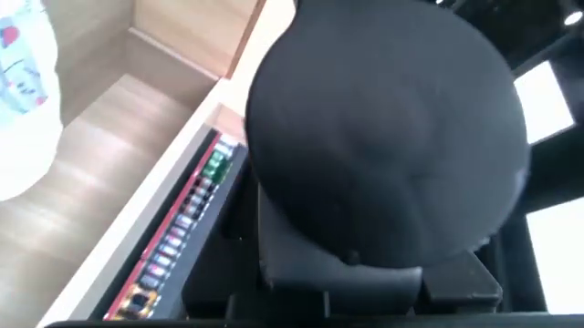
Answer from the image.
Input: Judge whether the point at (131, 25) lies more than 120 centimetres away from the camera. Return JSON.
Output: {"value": false}
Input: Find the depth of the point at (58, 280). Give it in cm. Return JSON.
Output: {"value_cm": 51.4}
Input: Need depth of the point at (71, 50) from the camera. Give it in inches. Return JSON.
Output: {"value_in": 21.4}
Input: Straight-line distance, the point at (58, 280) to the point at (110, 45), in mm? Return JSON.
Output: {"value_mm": 487}
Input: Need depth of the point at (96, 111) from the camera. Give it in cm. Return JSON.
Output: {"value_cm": 68.7}
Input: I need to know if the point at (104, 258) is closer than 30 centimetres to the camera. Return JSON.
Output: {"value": false}
